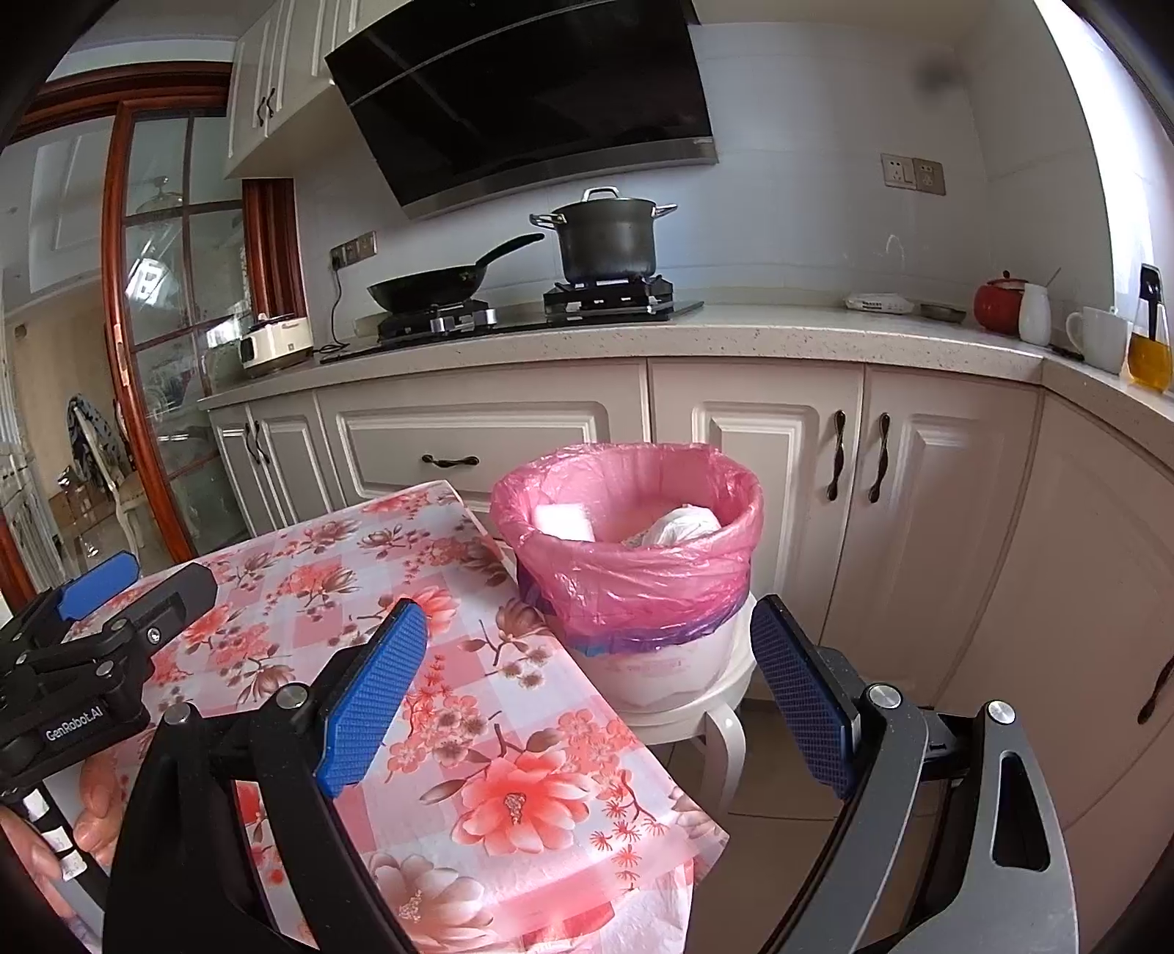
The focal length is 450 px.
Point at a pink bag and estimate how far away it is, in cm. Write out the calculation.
Pixel: (617, 597)
Edges: (514, 550), (754, 547)
Size in pixels = √((754 - 514)² + (550 - 547)²) = 240 px
Actual size ≈ 19.8 cm
Depth = focal length × actual size / size in pixels = 450 × 19.8 / 240 = 37.1 cm
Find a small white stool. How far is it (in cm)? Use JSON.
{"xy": [711, 717], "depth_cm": 44.1}
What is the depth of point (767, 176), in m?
0.835
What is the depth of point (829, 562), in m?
0.616
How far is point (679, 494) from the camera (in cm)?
52.6
